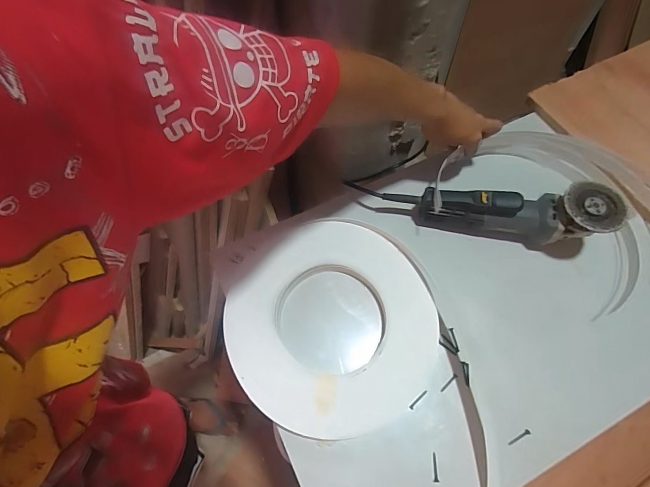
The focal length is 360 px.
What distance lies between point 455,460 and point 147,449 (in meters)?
0.400

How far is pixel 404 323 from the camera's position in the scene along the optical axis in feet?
1.761

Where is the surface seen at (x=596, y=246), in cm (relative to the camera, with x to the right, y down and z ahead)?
(45.1, 0.5, 59.1)

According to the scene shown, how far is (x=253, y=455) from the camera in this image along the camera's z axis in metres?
1.158

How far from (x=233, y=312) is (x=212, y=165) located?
32.4cm

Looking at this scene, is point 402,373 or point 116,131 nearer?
point 116,131

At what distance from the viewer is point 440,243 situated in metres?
0.611

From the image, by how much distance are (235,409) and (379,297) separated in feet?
2.978

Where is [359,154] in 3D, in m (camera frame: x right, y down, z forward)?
(0.064, -0.166, 0.661)

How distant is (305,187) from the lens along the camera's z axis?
82.3cm

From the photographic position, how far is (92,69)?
0.171 meters

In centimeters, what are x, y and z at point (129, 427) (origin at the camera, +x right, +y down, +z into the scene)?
(-23.4, 22.0, 42.5)

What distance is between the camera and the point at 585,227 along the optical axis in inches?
20.79

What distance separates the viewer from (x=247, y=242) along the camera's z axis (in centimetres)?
61.0

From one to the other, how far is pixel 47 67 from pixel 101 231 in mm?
100

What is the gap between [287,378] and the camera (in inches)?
19.47

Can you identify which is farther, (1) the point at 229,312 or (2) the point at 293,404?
(1) the point at 229,312

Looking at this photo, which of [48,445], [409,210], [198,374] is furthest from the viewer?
[198,374]

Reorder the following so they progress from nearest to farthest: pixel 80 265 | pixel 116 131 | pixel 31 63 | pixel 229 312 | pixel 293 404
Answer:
pixel 31 63
pixel 116 131
pixel 80 265
pixel 293 404
pixel 229 312

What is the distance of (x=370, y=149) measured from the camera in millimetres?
672

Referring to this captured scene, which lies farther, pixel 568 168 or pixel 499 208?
pixel 568 168

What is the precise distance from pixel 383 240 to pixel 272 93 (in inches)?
13.74

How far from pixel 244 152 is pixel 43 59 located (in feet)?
0.451
